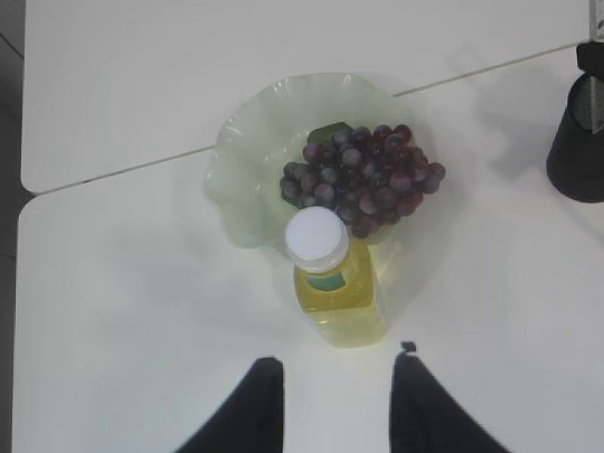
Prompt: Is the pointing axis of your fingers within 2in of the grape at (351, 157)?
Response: yes

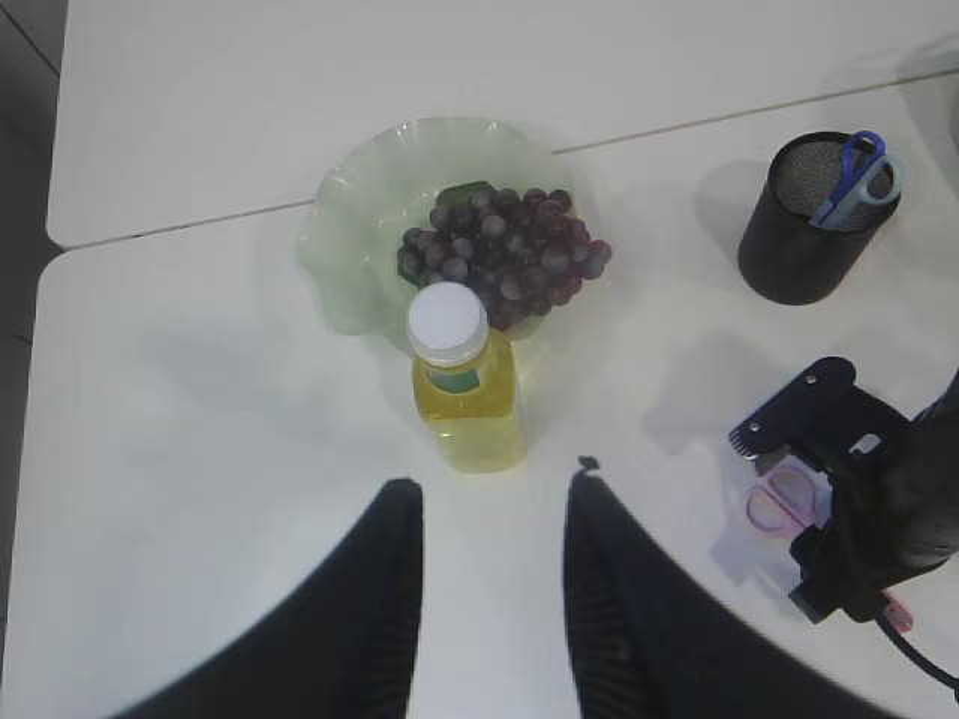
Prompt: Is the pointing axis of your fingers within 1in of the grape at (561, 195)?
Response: no

